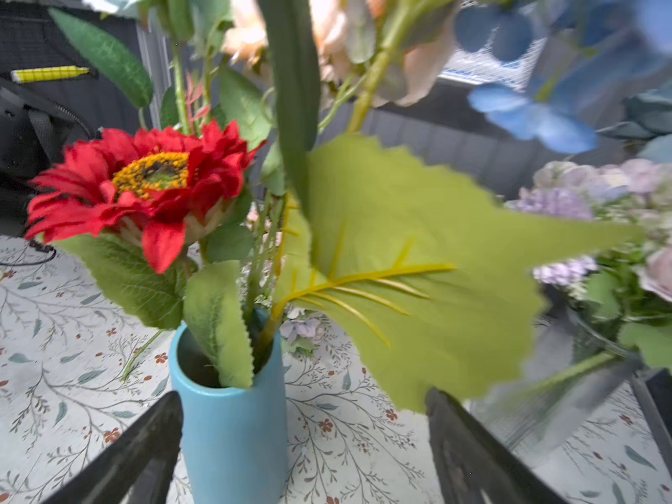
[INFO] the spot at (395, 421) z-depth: 38.6 cm
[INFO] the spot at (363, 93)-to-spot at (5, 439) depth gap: 13.8 cm
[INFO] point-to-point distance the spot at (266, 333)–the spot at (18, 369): 40.5 cm
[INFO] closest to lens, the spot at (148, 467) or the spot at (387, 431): the spot at (148, 467)
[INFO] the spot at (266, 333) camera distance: 18.2 cm
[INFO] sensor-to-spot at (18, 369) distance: 32.8 cm
